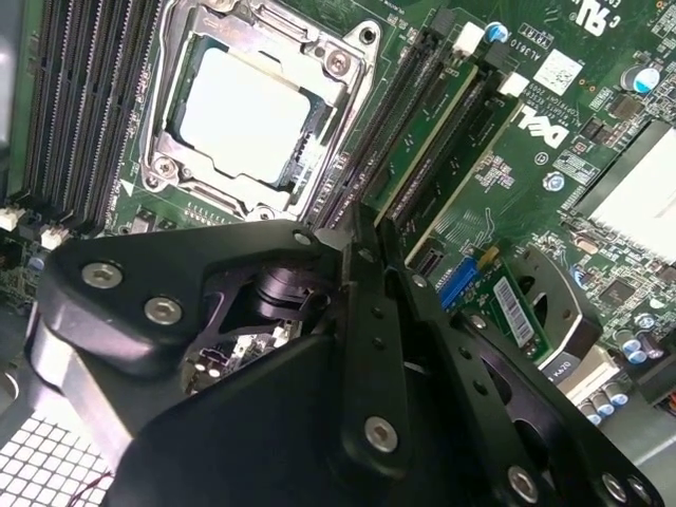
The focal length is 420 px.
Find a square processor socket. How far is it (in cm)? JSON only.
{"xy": [249, 132], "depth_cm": 16.3}
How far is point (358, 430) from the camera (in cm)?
6.2
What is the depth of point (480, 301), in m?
0.167
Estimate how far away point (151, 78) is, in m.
0.160
